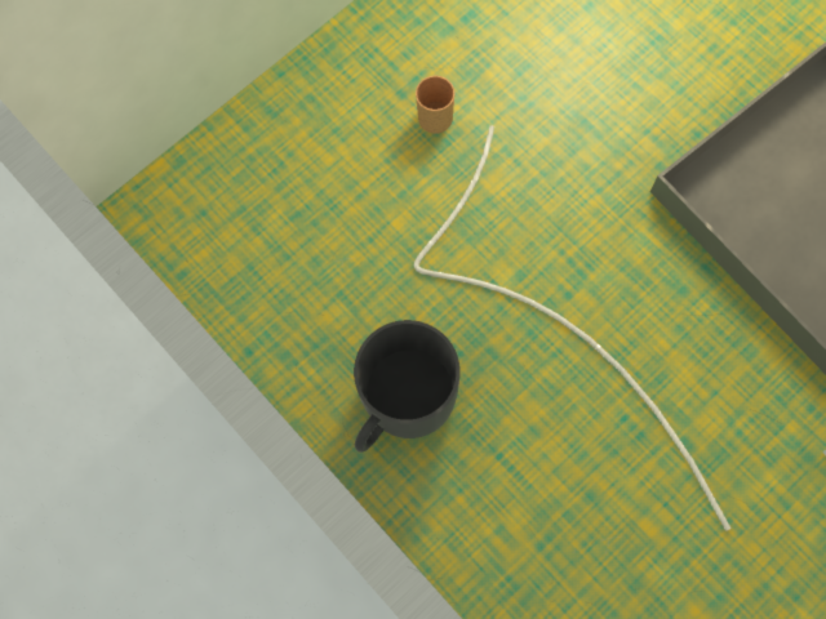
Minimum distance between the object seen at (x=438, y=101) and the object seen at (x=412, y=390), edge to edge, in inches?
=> Approximately 9.4in
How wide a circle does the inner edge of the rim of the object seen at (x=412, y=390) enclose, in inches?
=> Approximately 3.6in
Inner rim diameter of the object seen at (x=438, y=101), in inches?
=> Approximately 1.5in
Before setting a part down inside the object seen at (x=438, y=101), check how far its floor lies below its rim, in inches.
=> Approximately 2.0in
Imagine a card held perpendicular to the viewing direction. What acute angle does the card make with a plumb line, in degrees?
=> Approximately 73°
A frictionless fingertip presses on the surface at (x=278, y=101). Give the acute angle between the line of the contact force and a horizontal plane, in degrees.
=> Approximately 90°
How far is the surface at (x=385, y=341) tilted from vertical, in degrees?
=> Approximately 1°
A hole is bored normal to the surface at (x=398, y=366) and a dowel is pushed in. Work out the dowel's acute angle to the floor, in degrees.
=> Approximately 90°
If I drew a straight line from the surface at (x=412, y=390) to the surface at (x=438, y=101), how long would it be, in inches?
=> Approximately 12.7in
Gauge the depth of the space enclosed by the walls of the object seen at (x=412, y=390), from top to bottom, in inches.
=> Approximately 3.5in
